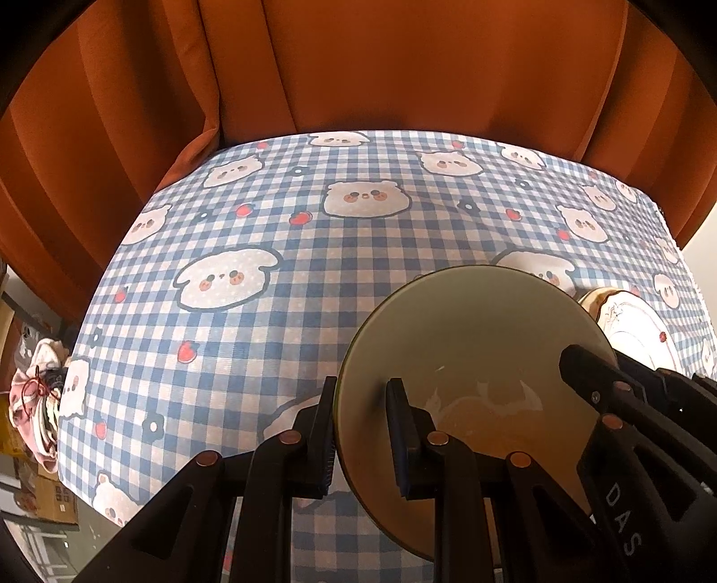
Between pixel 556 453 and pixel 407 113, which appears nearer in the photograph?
pixel 556 453

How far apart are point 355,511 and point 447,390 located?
0.105m

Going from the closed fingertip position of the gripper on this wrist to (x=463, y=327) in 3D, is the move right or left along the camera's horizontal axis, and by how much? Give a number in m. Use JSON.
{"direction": "right", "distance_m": 0.050}

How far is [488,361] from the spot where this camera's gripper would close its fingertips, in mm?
68

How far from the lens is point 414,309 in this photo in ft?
0.387

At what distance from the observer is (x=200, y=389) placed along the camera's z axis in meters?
0.193

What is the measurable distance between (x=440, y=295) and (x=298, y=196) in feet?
0.833

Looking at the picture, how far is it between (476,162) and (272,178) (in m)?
0.311

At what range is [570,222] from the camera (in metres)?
0.301

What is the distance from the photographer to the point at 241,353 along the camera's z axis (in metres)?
0.209

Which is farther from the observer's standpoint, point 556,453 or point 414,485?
point 556,453

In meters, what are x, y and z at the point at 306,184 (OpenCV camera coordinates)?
(-0.070, -0.167, 0.324)

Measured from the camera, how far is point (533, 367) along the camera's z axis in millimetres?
122

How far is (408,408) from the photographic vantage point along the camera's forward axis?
0.093 meters

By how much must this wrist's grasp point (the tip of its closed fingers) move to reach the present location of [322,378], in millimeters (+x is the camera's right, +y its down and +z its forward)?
(-29, 14, 69)

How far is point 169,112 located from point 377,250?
20.51 inches

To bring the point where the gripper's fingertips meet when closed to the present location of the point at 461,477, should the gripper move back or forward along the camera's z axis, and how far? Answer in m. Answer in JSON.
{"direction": "back", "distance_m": 0.073}

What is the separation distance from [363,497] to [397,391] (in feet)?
0.140

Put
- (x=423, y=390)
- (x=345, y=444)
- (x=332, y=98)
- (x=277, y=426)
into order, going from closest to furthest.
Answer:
(x=345, y=444), (x=423, y=390), (x=277, y=426), (x=332, y=98)

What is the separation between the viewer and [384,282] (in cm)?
24.3

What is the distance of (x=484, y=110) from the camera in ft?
1.172

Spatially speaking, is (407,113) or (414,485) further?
(407,113)

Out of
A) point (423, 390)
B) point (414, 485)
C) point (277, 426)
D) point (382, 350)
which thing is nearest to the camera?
point (414, 485)

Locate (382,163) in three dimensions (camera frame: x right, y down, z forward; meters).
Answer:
(0.029, -0.213, 0.350)

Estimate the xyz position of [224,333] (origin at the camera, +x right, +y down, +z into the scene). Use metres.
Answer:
(-0.118, 0.018, 0.218)

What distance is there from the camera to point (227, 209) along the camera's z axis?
305 mm

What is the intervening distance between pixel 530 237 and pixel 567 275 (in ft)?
0.214
